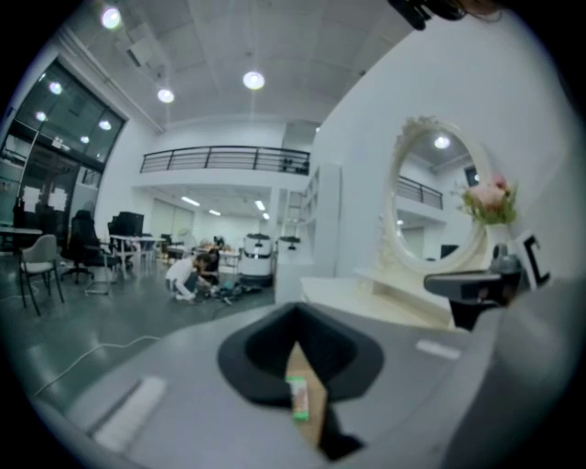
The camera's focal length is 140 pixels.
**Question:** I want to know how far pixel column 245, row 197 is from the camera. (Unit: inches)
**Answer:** 173.0 inches

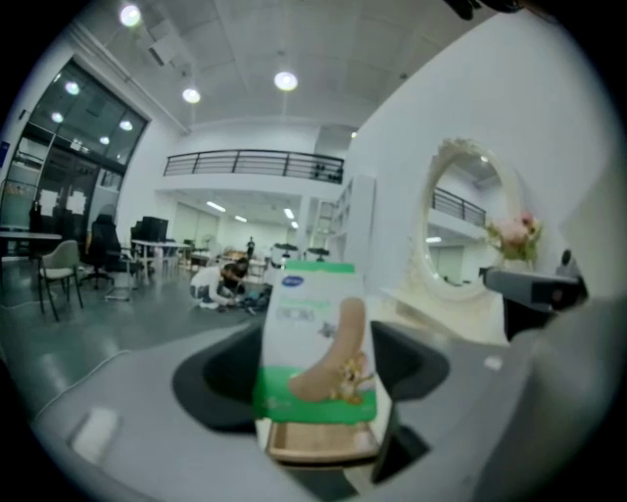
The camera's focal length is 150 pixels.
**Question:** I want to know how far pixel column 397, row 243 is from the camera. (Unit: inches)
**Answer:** 39.0 inches

